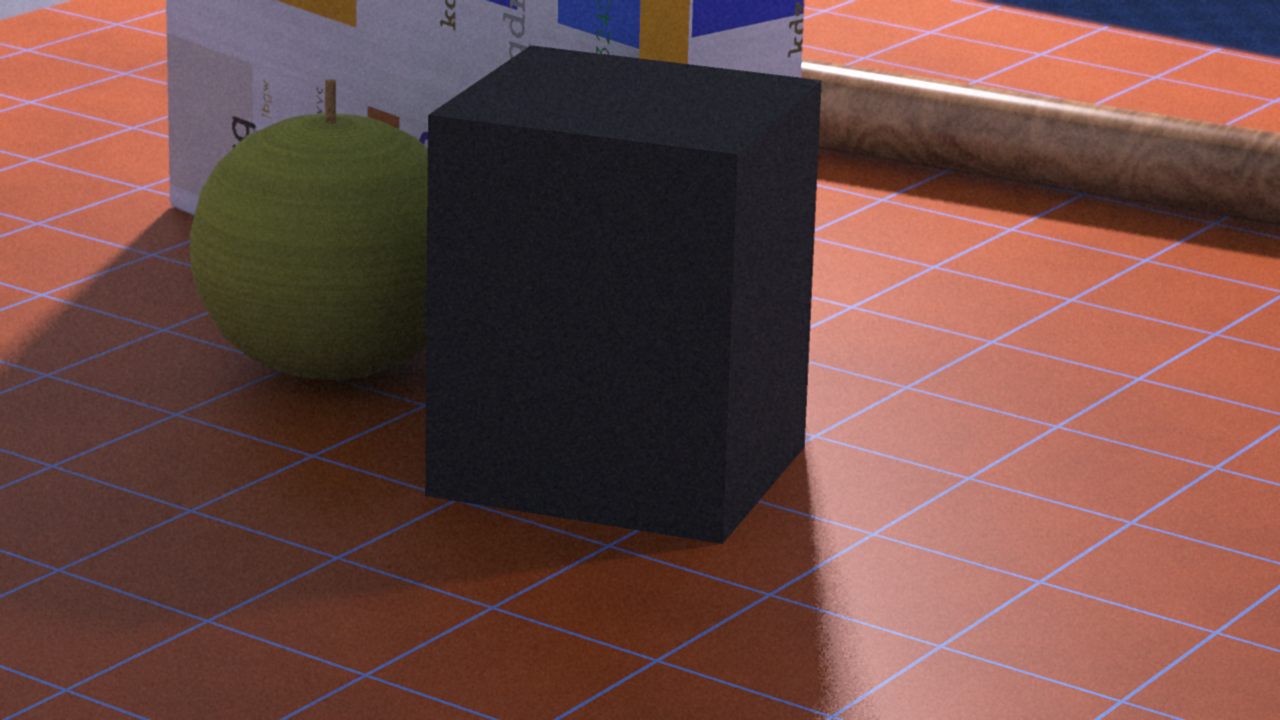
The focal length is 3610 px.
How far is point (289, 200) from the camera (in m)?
0.827
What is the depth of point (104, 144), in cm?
103.4
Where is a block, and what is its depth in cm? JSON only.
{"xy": [619, 289], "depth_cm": 76.2}
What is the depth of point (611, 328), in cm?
76.5
